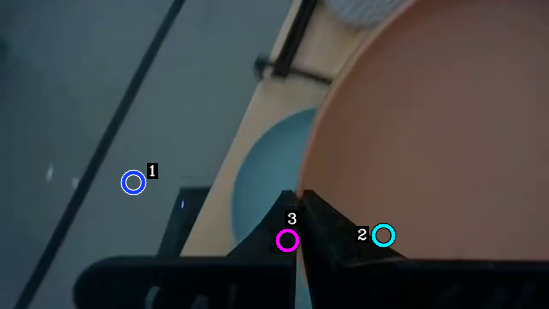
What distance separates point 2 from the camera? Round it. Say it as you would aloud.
Thirteen centimetres

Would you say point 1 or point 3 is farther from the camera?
Point 1

